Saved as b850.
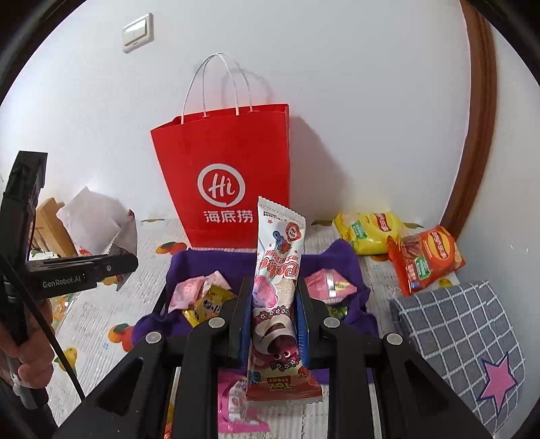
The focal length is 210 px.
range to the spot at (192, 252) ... 38.6 cm.
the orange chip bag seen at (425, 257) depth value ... 31.9 cm.
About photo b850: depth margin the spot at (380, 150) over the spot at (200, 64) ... 9.7 cm.
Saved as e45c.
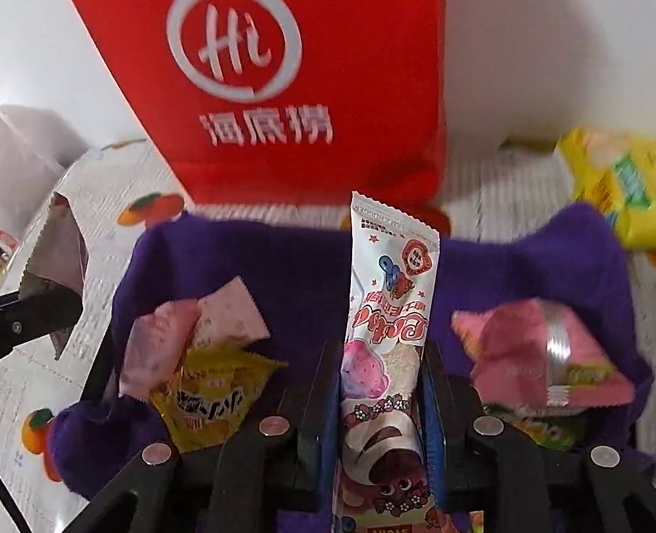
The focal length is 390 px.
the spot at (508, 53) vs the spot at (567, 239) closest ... The spot at (567, 239).
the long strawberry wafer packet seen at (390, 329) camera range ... 10.4 cm.
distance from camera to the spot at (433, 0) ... 14.7 cm.
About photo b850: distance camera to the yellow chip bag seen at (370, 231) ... 39.3 cm.
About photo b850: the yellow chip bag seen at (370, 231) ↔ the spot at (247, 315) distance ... 37.3 cm.
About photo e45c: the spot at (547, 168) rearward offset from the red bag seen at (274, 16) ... 12.5 cm.
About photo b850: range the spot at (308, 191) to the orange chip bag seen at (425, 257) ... 29.7 cm.
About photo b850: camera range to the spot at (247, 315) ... 8.5 cm.
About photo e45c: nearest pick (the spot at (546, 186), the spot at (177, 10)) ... The spot at (177, 10).
